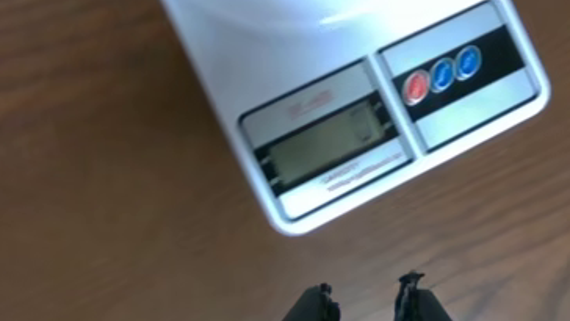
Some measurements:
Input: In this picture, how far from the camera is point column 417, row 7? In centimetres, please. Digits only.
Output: 23.8
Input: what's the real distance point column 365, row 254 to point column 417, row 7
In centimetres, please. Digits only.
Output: 12.3
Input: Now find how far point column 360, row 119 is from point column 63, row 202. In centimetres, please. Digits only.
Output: 14.8
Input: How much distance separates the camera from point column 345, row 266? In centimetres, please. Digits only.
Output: 24.8
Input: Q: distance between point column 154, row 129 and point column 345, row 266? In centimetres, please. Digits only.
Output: 11.6
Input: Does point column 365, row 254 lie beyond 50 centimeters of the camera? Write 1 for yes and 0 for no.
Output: 0
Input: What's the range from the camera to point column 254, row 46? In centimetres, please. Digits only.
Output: 24.2
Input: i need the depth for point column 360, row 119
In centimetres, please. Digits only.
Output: 23.8
